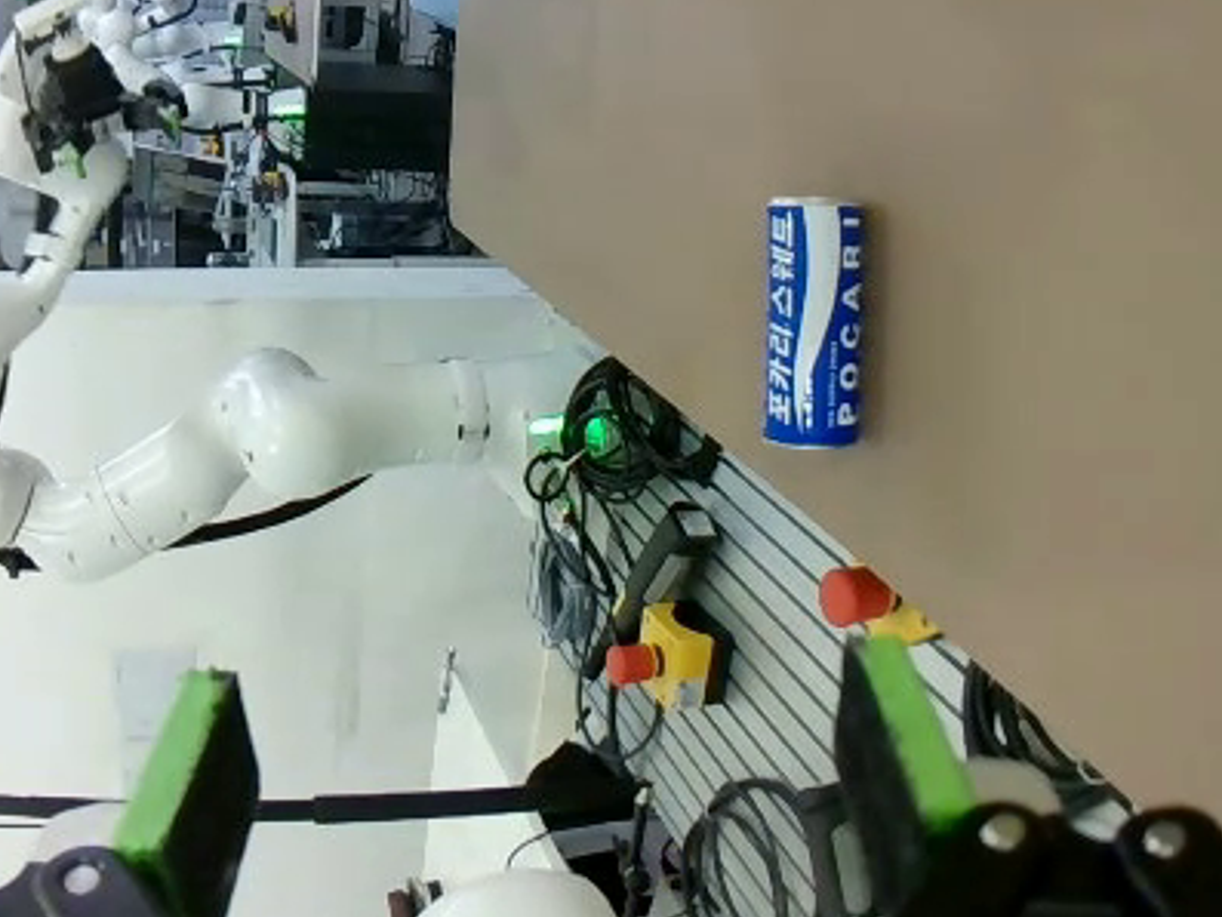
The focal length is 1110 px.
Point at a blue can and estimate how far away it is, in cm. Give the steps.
Position in the image: (817, 327)
Opposite edges: (810, 448), (818, 202)
Size in pixels = sqrt((818 - 810)^2 + (448 - 202)^2) = 246 px
True size: about 13.0 cm
Distance from the camera = focal length * true size / size in pixels = 1110 * 13.0 / 246 = 58.7 cm
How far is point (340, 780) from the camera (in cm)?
219.4
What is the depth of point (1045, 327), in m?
0.45
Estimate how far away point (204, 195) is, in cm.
390.9
